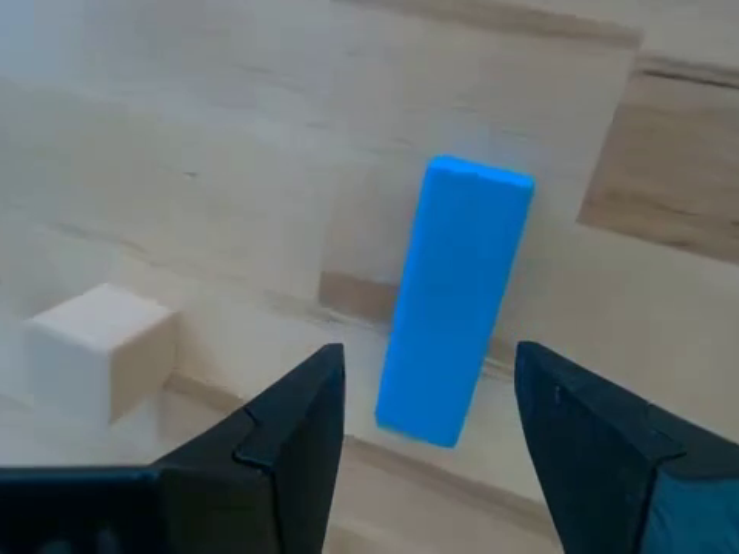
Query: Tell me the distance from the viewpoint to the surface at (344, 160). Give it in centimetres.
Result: About 13.3cm
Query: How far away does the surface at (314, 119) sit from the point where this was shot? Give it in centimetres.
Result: About 13.1cm
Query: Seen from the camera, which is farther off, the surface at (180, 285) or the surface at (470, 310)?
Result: The surface at (180, 285)
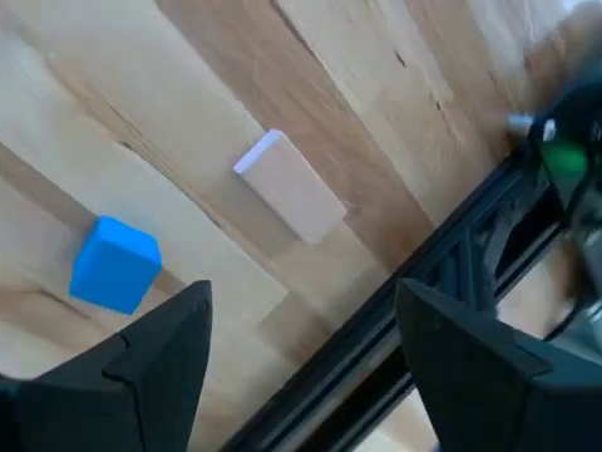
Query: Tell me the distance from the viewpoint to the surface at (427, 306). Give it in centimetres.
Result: About 8.9cm
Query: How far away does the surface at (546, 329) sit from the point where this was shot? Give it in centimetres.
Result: About 38.6cm
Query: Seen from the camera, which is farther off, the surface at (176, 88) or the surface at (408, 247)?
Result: The surface at (408, 247)
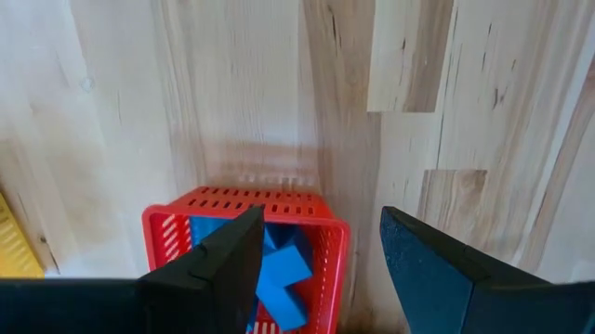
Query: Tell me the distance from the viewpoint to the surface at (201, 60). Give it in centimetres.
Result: About 19.0cm
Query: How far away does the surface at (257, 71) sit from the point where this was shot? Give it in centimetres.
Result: About 19.2cm
